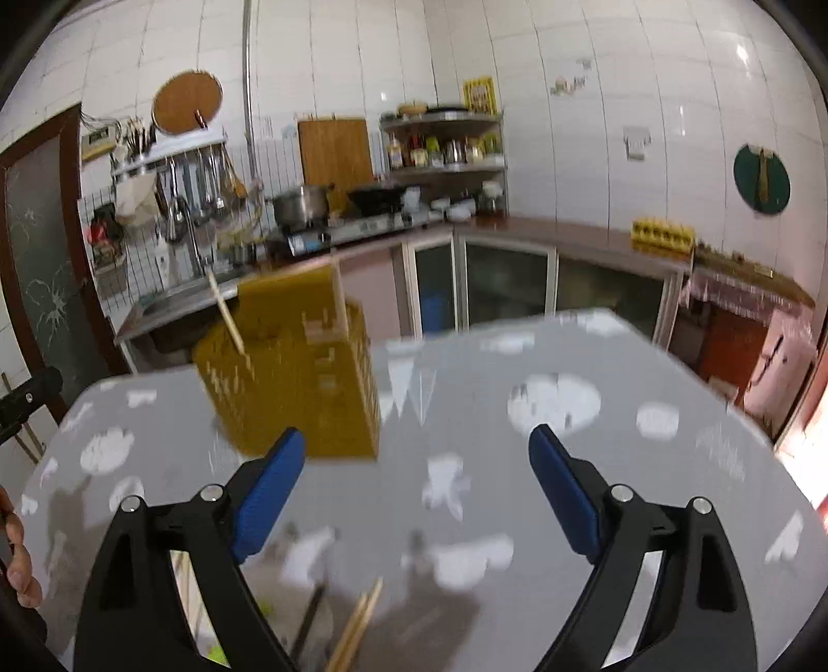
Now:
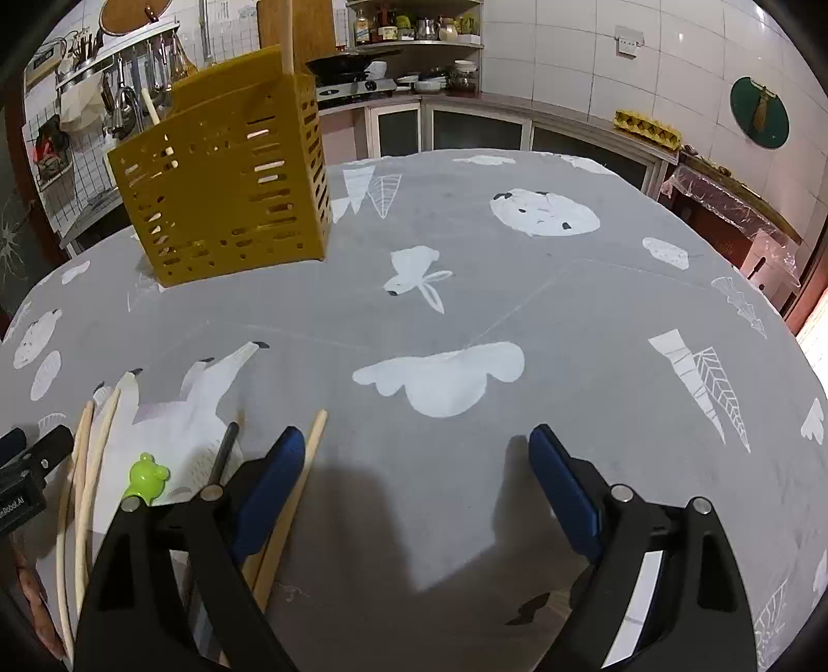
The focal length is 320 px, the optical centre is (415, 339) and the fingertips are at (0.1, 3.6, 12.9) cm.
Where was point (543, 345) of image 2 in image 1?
[529, 541]
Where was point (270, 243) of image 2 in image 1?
[331, 440]
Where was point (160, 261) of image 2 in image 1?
[237, 433]
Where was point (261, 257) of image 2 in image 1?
[324, 449]
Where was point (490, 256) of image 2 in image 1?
[502, 464]
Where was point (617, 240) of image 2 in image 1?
[613, 425]
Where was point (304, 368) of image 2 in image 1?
[366, 554]
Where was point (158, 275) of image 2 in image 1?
[235, 441]
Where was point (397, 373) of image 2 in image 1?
[429, 561]
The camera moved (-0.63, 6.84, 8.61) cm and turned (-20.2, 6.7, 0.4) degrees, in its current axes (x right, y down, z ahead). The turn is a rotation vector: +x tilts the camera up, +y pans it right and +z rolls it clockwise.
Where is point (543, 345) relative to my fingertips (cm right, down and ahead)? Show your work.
Same point in image 1: (529, 541)
Lens distortion: too large to triangulate
Depth ≈ 15.6 cm
Right of the camera ≈ 6.6 cm
Down from the camera ≈ 0.3 cm
From the fingertips = (right, down, depth) - fingertips = (6.6, 0.3, 15.6) - (0.1, 3.6, 12.9) = (6.5, -3.3, 2.7) cm
Is that point where the fingertips would close? no
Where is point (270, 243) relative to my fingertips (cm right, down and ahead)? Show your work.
Same point in image 1: (331, 440)
Lens distortion: too large to triangulate
Depth ≈ 20.0 cm
Right of the camera ≈ -10.1 cm
Down from the camera ≈ -6.7 cm
From the fingertips = (right, down, depth) - fingertips = (-10.1, -6.7, 20.0) - (0.1, 3.6, 12.9) = (-10.2, -10.3, 7.1) cm
Is that point where the fingertips would close? no
